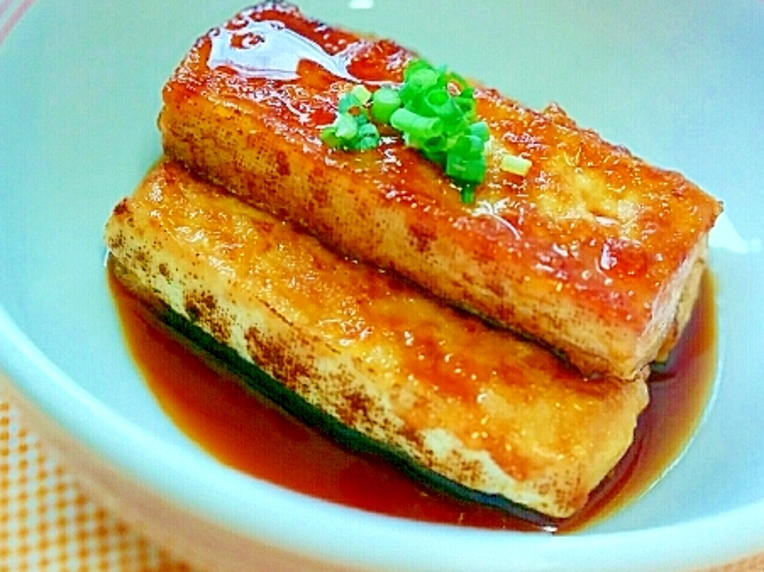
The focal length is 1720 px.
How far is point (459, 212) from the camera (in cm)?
24.8
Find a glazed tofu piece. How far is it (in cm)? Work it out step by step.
Position in the image: (414, 220)
Opposite edges: (175, 73), (693, 297)
Span in the image = √((693 - 175)² + (297 - 73)²) = 564 px
Actual span ≈ 8.3 cm
Depth = focal length · actual span / span in the image = 1720 · 8.3 / 564 = 25.3 cm
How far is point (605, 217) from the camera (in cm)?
25.0
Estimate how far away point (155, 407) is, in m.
0.252
